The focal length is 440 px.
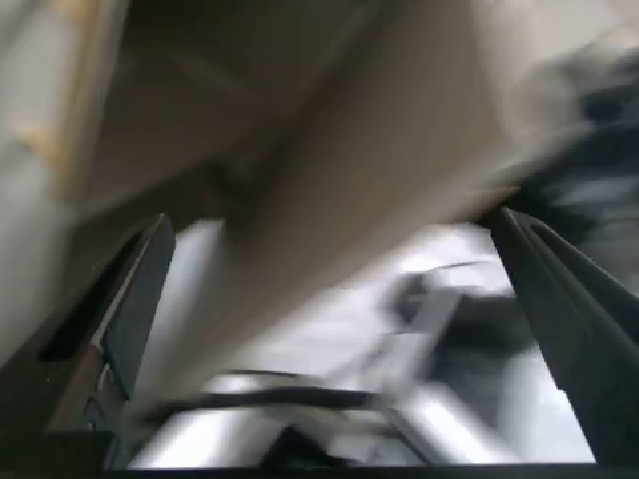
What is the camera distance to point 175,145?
521 millimetres

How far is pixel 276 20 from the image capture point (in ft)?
1.875

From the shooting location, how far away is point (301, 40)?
1.862ft

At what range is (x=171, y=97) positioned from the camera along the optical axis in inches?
21.69

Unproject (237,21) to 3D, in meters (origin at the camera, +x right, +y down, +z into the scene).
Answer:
(-0.114, -0.302, 0.600)

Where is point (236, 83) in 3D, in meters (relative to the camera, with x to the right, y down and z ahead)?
(-0.124, -0.232, 0.642)

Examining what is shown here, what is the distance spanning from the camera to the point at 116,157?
461mm

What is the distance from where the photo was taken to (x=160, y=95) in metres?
0.542

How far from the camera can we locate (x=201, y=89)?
592mm

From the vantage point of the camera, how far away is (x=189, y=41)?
0.628 meters

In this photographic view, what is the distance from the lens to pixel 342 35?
1.774 feet

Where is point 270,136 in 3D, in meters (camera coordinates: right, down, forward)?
(-0.075, -0.158, 0.669)
